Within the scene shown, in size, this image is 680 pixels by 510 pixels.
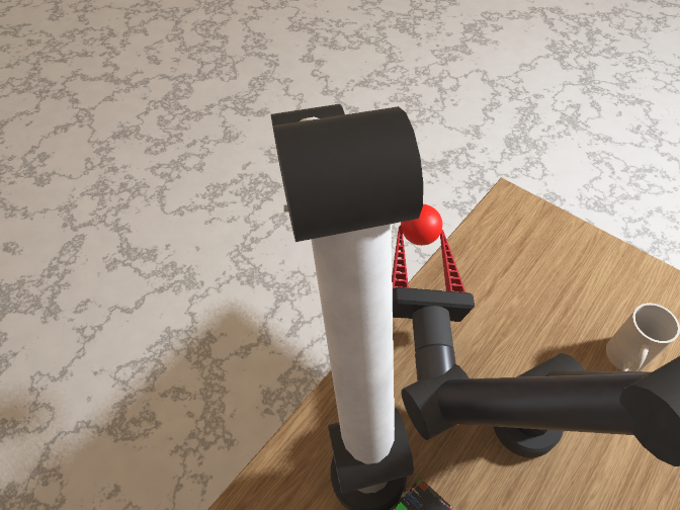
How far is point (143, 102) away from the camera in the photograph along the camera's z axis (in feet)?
7.336

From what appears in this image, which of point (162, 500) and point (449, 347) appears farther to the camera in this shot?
point (162, 500)

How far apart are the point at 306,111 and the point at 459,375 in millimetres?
399

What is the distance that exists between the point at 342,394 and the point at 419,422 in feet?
0.744

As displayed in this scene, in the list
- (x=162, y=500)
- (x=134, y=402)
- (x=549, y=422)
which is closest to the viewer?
(x=549, y=422)

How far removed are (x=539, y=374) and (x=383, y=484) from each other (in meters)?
0.248

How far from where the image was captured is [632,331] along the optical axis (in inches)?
29.71

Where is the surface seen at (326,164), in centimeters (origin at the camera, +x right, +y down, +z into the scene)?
(-0.8, -5.7, 33.0)

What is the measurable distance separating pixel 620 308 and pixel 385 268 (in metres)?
0.666

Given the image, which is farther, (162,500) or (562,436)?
(162,500)

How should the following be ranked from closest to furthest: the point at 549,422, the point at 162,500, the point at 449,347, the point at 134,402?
the point at 549,422
the point at 449,347
the point at 162,500
the point at 134,402

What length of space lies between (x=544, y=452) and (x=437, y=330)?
0.234 meters

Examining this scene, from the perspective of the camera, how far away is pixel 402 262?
825 millimetres

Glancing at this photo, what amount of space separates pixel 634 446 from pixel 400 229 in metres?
0.482

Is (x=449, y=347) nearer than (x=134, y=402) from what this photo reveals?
Yes

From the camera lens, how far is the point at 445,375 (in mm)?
704

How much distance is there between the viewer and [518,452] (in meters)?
0.740

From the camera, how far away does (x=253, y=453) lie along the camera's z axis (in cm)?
137.9

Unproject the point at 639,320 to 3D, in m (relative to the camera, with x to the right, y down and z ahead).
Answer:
(0.477, 0.104, 0.804)

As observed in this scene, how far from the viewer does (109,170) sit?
200.7cm

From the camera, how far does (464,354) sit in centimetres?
84.8

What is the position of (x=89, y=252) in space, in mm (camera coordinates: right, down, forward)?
(-822, -8, 1785)

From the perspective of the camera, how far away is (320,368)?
150.8 centimetres
